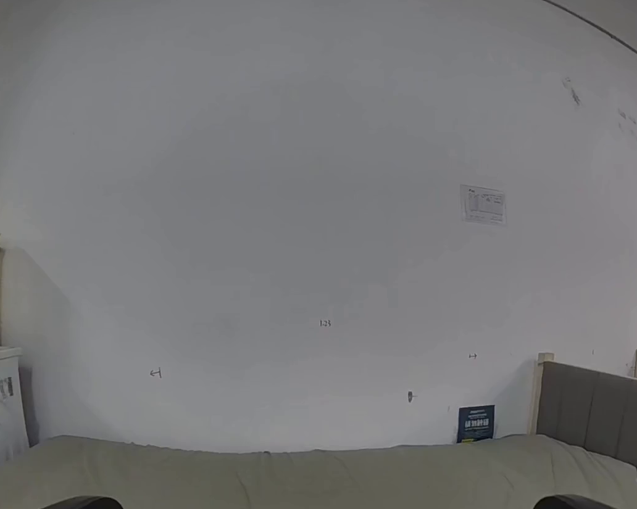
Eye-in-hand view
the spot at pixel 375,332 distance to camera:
4.2 ft
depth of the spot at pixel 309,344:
4.1 ft
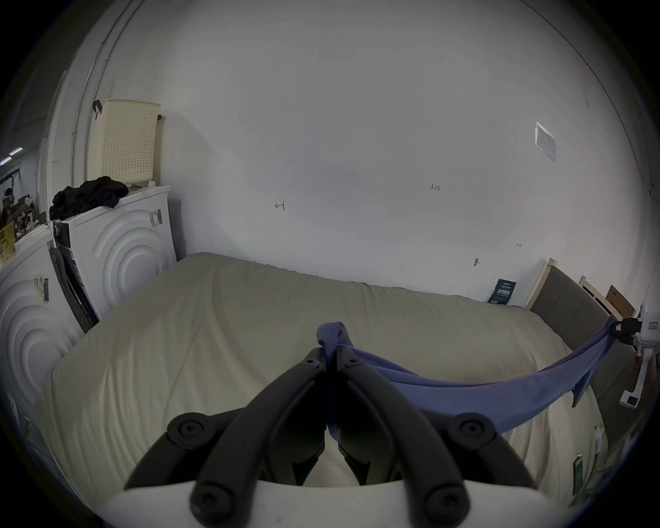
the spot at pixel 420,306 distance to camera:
2.4 ft
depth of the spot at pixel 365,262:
2.9 ft
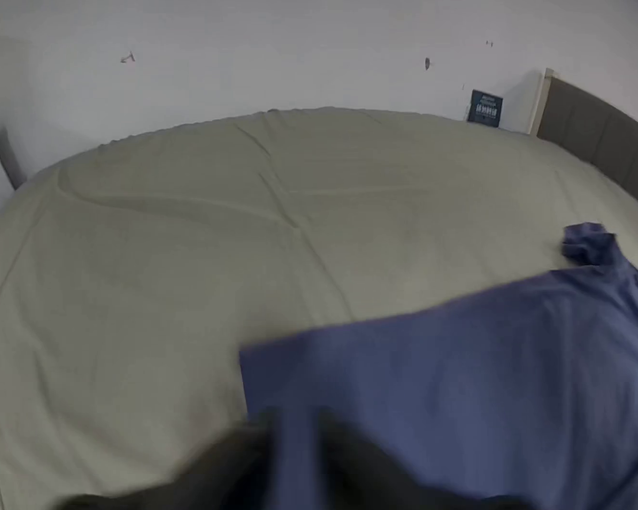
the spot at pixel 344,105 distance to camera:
2.8 ft
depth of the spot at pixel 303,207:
1.0 ft
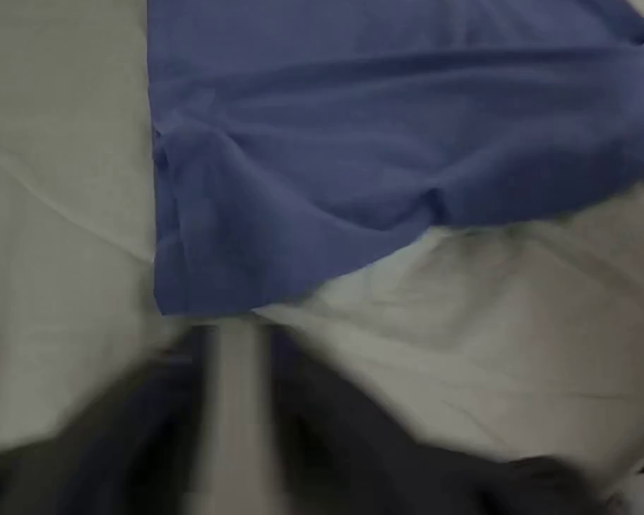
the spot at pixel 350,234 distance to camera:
0.6 ft
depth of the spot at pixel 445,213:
0.7 ft
